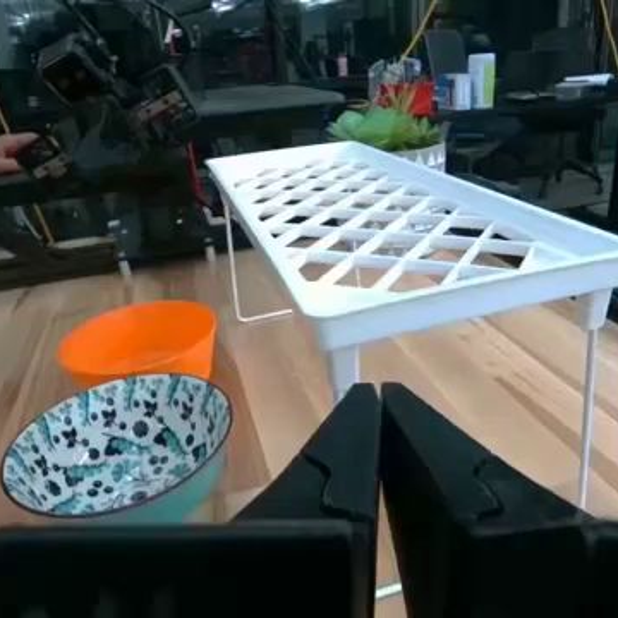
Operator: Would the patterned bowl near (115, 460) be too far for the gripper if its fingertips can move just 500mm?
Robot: nope
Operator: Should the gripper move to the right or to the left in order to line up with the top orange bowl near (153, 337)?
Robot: left
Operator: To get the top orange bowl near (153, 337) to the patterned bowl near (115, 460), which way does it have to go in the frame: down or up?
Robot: down
